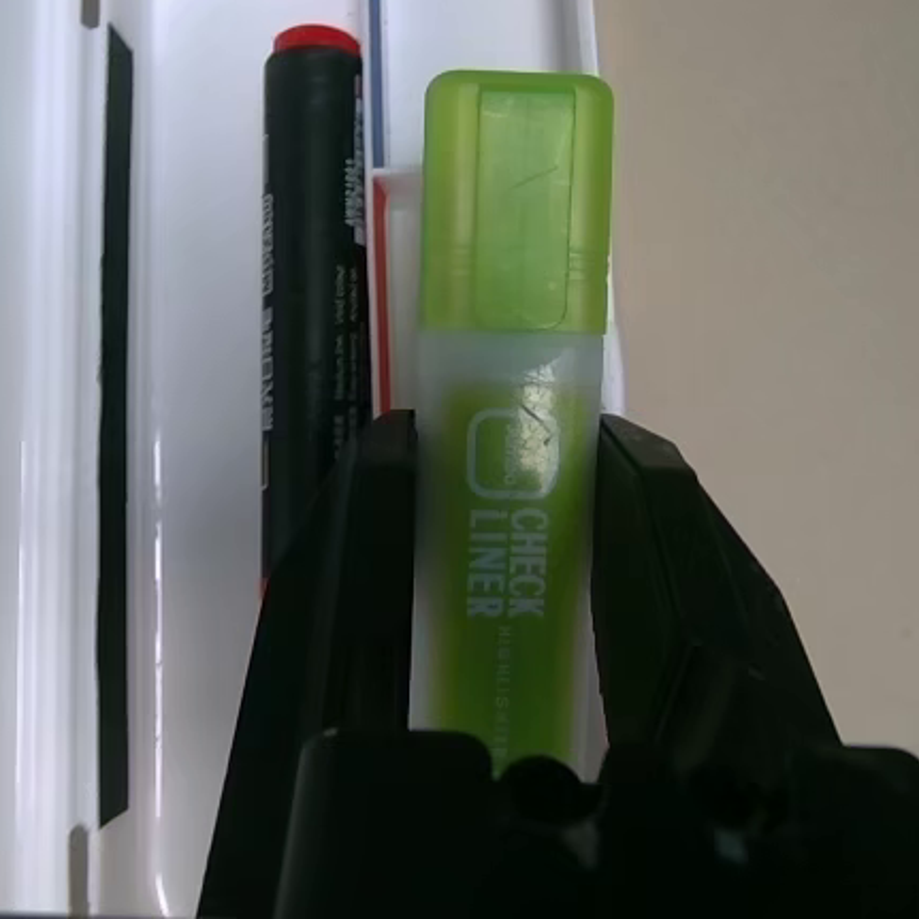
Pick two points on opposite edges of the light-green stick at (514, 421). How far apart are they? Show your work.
Physical size ≈ 2.3 cm
Edges: (416, 418), (597, 424)
Size in pixels = sqrt((597 - 416)^2 + (424 - 418)^2) = 181 px
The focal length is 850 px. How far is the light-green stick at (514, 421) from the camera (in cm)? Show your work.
Distance = focal length * physical size / size in pixels = 850 * 2.3 / 181 = 10.8 cm
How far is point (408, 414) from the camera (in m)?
0.116
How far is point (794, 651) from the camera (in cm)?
7.7
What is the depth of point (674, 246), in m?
0.147
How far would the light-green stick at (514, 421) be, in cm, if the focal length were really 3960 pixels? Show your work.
Distance = focal length * physical size / size in pixels = 3960 * 2.3 / 181 = 50.3 cm
